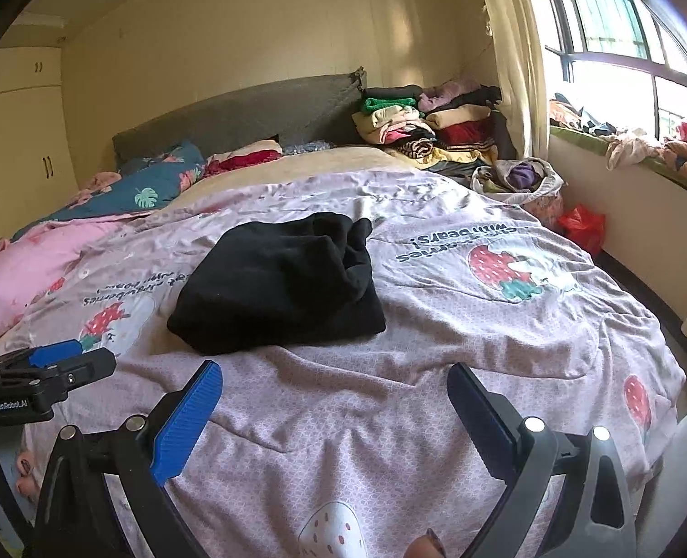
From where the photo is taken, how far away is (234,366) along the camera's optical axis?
0.220 metres

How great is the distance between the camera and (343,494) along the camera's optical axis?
12.8 centimetres

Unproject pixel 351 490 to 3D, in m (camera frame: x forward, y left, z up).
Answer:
(0.130, -0.005, -0.124)

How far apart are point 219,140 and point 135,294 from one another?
1844 mm

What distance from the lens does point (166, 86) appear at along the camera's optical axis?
157.6cm

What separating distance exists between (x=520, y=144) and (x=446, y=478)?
5.991 feet

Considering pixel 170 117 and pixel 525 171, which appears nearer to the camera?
pixel 525 171

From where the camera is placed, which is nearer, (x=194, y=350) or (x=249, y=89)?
(x=194, y=350)

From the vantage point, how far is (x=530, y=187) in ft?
3.777

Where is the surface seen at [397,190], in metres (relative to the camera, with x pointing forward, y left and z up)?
(0.638, -0.131, 0.213)

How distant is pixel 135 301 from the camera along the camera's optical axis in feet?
1.129

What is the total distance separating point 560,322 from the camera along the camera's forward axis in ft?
0.736

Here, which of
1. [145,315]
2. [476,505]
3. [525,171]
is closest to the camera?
[476,505]

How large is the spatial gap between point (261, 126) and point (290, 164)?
79.4 centimetres

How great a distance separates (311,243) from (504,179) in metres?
1.393

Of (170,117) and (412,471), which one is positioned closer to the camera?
(412,471)

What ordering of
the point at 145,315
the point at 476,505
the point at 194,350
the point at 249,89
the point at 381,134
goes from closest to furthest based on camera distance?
1. the point at 476,505
2. the point at 194,350
3. the point at 145,315
4. the point at 381,134
5. the point at 249,89

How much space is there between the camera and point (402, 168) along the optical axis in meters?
0.922

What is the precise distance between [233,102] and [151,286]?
76.78 inches

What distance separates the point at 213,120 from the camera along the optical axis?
1698mm

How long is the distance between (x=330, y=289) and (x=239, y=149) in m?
1.880

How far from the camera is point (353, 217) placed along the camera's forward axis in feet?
1.651

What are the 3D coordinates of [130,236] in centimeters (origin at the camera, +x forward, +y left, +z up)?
(58.9, 57.4, 12.1)
